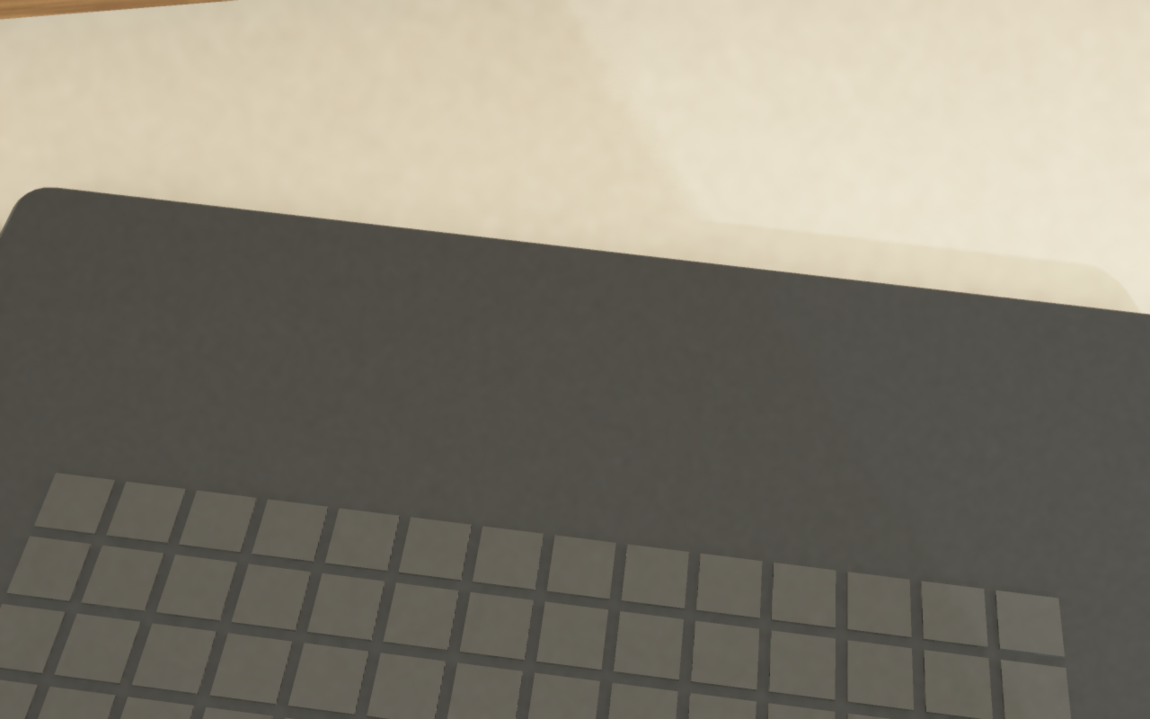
the spot at column 226, row 710 camera distance: 0.31 metres
the spot at column 659, row 529 observed depth: 0.35 metres
the spot at column 128, row 608 depth from viewpoint: 0.33 metres
depth at the spot at column 310, row 13: 0.48 metres
